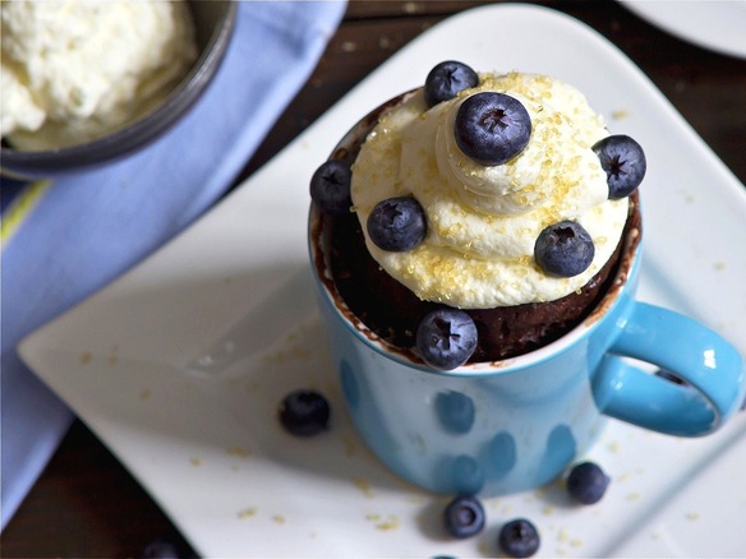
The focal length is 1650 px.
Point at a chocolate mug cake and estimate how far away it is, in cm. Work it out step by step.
Position in the image: (477, 215)
Edge pixels: (318, 268), (643, 153)
Size in the image = sqrt((643 - 318)^2 + (268 - 153)^2) = 345 px
True size: about 8.0 cm
Depth = focal length * true size / size in the image = 1650 * 8.0 / 345 = 38.3 cm
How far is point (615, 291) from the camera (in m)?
0.395
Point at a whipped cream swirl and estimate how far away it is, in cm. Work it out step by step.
Position in the image: (489, 195)
Edge pixels: (357, 211), (625, 198)
Size in the image = sqrt((625 - 357)^2 + (211 - 198)^2) = 268 px
True size: about 6.2 cm
Depth = focal length * true size / size in the image = 1650 * 6.2 / 268 = 38.2 cm
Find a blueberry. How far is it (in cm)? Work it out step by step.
Position in the image: (492, 128)
Edge pixels: (454, 125), (532, 129)
Size in the image = sqrt((532 - 454)^2 + (129 - 125)^2) = 78 px
True size: about 1.7 cm
Depth = focal length * true size / size in the image = 1650 * 1.7 / 78 = 36.0 cm
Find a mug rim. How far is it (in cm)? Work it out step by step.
Position in the image: (484, 366)
Edge pixels: (321, 303), (622, 298)
Size in the image = sqrt((622 - 321)^2 + (303 - 298)^2) = 301 px
True size: about 7.2 cm
Depth = focal length * true size / size in the image = 1650 * 7.2 / 301 = 39.5 cm
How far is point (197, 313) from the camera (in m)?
0.485
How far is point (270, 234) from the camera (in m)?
0.493
